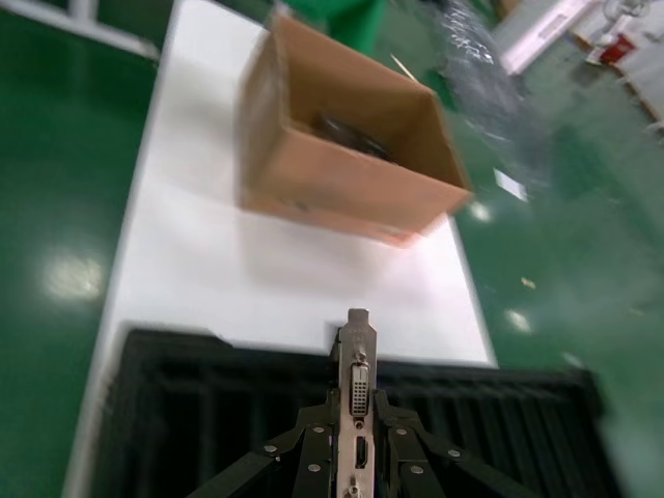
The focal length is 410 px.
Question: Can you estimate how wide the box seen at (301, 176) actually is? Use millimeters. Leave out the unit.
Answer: 351

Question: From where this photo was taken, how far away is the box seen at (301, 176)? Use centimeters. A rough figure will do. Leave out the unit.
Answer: 53

